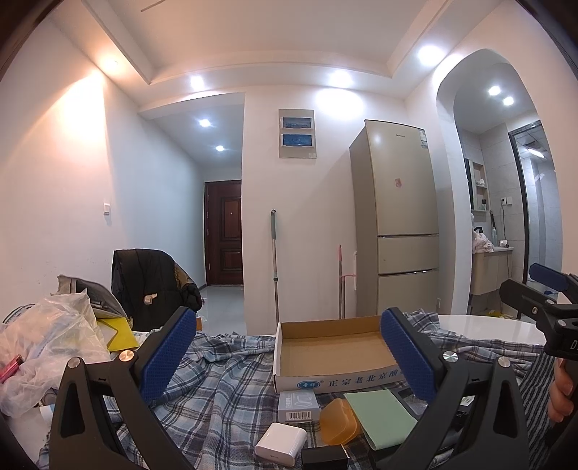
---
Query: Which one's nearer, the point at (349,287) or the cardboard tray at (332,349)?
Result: The cardboard tray at (332,349)
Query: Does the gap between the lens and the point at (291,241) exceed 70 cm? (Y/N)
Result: Y
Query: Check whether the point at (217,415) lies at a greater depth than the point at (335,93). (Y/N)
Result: N
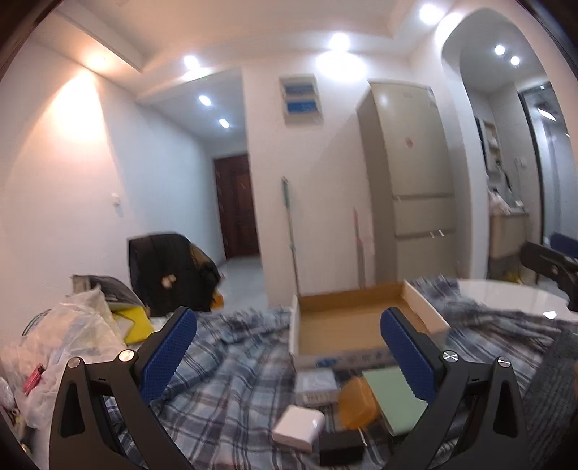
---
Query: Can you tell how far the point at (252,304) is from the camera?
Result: 229 cm
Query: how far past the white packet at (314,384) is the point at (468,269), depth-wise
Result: 116 cm
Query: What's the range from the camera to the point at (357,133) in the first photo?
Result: 182 cm
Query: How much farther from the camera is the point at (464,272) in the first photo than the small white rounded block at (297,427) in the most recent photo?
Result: 127 cm
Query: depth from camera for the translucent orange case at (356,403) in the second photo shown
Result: 18 cm
